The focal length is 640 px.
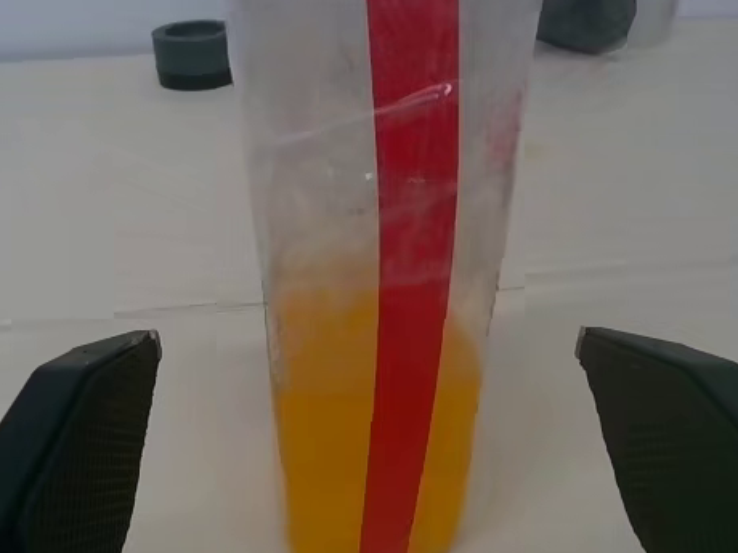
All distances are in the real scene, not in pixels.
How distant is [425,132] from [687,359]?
0.160ft

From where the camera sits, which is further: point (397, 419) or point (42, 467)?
point (397, 419)

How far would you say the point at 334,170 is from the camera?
0.331ft

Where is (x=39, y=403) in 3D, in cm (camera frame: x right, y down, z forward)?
(-3.7, 1.4, 6.7)

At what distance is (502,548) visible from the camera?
152mm

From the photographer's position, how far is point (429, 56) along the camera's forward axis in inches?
3.75

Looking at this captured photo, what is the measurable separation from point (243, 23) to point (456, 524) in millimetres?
119

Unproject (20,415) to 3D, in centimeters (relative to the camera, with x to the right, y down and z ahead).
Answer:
(-3.8, 1.5, 6.5)

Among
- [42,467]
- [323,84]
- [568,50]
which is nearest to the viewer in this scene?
[42,467]

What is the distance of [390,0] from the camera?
91 millimetres

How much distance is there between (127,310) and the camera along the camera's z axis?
8.81 inches

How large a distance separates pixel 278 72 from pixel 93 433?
0.06 meters

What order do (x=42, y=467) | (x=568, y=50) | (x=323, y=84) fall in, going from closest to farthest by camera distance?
(x=42, y=467)
(x=323, y=84)
(x=568, y=50)

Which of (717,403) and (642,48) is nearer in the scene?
(717,403)

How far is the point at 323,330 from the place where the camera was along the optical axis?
113mm

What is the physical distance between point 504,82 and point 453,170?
1.5 centimetres

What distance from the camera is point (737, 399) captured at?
0.07 m

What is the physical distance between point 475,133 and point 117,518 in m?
0.08

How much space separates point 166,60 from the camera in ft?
1.47

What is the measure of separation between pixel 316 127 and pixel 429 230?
25mm

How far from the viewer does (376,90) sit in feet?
0.32

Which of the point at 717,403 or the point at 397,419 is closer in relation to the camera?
the point at 717,403

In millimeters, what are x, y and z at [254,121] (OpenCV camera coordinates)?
(-18, -24, 99)
